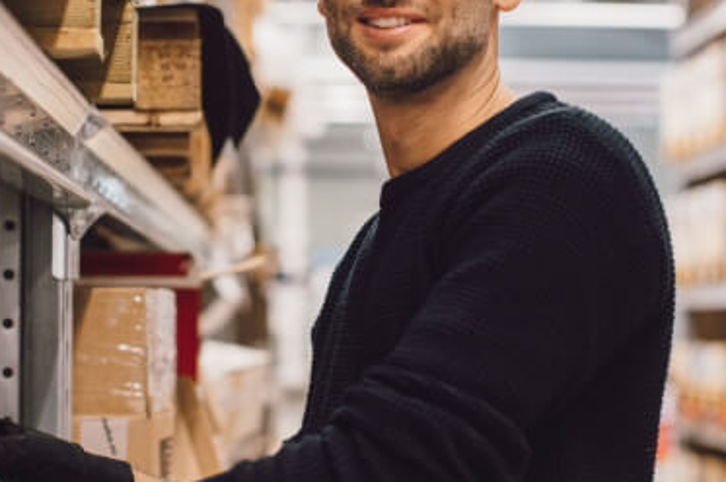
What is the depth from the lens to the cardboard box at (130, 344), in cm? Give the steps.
Edge pixels: (125, 286), (125, 416)
True size parallel to the image plane ≈ 22.8 cm
Apparent size = 416 − 286 = 130 px
Focal length ≈ 1200 px
Distance = focal length × true size ÷ apparent size = 1200 × 22.8 ÷ 130 = 210.5 cm
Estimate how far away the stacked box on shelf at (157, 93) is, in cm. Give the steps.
Edge pixels: (174, 5), (194, 201)
True size parallel to the image plane ≈ 36.6 cm
Apparent size = √((194 − 174)² + (201 − 5)²) = 197 px
Distance = focal length × true size ÷ apparent size = 1200 × 36.6 ÷ 197 = 222.9 cm
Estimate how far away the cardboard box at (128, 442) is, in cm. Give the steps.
Edge pixels: (73, 421), (167, 452)
True size parallel to the image plane ≈ 17.5 cm
Apparent size = √((167 − 73)² + (452 − 421)²) = 99 px
Distance = focal length × true size ÷ apparent size = 1200 × 17.5 ÷ 99 = 212.1 cm
